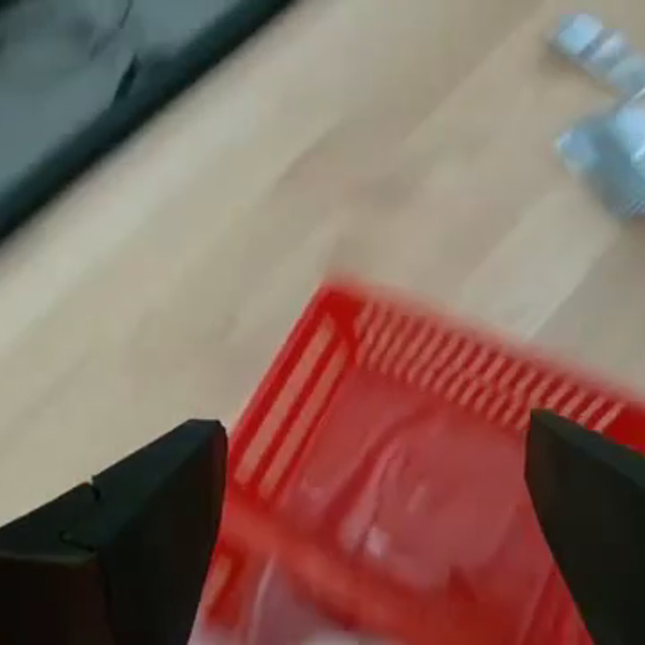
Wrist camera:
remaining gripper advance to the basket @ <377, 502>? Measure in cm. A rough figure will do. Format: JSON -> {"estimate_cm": 14}
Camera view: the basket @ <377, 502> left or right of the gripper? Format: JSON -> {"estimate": "right"}
